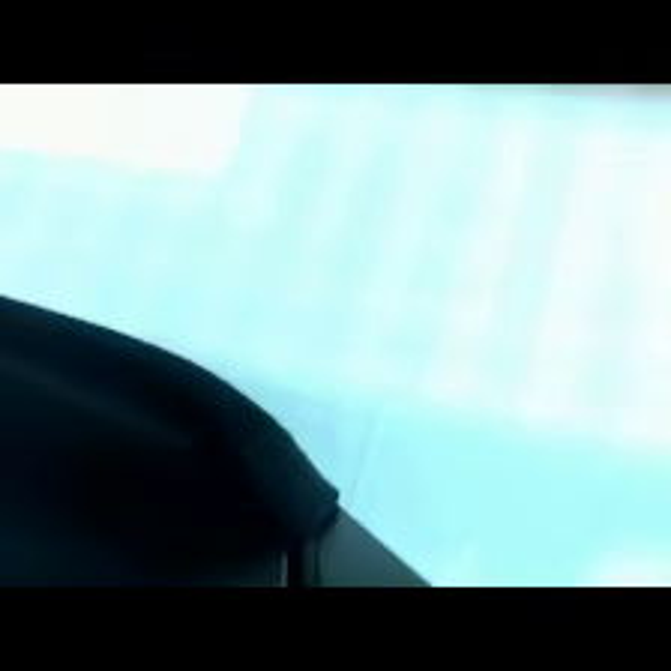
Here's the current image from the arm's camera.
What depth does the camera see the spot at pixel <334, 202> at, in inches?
25 in, roughly.
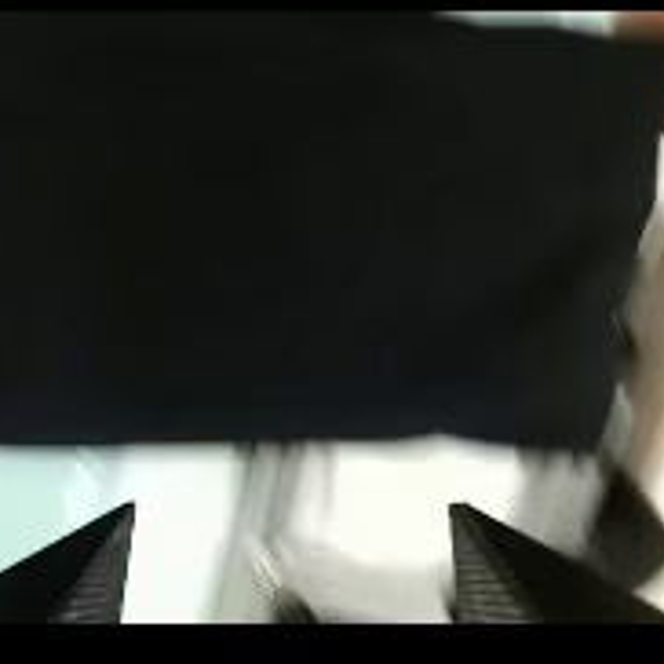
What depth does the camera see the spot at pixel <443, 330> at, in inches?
16 in, roughly.
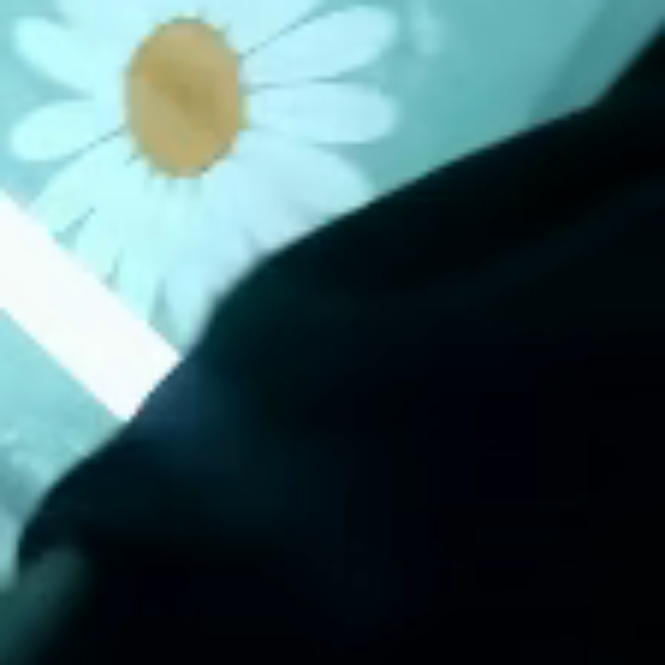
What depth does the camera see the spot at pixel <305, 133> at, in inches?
13 in, roughly.
